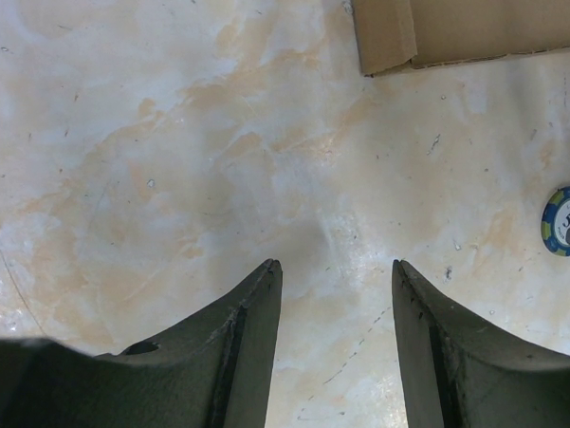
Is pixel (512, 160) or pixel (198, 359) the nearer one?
Pixel (198, 359)
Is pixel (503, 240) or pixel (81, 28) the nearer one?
Pixel (81, 28)
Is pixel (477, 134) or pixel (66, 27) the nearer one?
Pixel (66, 27)
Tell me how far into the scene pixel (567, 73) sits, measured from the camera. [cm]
19.7 centimetres
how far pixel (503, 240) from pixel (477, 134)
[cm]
5.8 centimetres
